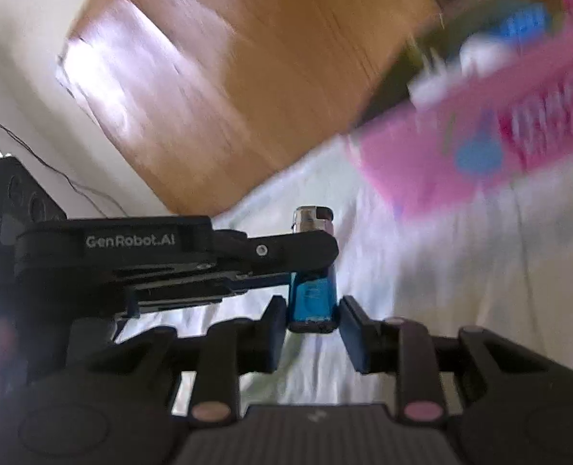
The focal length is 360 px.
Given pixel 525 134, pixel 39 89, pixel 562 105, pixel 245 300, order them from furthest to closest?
pixel 39 89, pixel 245 300, pixel 525 134, pixel 562 105

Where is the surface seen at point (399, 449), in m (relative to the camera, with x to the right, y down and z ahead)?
(0.017, 0.034, 0.046)

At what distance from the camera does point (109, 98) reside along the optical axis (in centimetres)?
69.1

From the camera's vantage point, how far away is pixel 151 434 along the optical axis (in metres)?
0.050

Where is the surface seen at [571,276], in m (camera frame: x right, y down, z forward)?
(0.110, 0.018, 0.106)

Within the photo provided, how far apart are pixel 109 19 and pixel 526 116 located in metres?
0.716

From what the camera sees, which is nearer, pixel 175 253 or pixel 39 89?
pixel 175 253

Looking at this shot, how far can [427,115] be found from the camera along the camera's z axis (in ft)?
0.564

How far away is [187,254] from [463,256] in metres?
0.131

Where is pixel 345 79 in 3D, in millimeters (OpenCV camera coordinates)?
(86, -230, 500)

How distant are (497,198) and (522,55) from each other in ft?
0.270

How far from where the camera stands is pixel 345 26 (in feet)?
1.458

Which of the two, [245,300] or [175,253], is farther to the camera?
[245,300]

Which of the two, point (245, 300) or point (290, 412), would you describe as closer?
point (290, 412)

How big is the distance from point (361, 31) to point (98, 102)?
1.990 ft

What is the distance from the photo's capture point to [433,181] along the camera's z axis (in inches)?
7.85

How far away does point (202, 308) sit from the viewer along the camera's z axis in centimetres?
42.0

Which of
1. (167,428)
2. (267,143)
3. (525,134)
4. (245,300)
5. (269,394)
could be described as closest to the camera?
(167,428)

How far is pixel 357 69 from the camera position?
1.587ft

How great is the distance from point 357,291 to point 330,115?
1.315ft

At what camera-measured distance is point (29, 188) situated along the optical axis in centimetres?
16.7

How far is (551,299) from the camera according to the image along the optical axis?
0.108m

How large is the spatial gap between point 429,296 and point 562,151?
10.7 cm
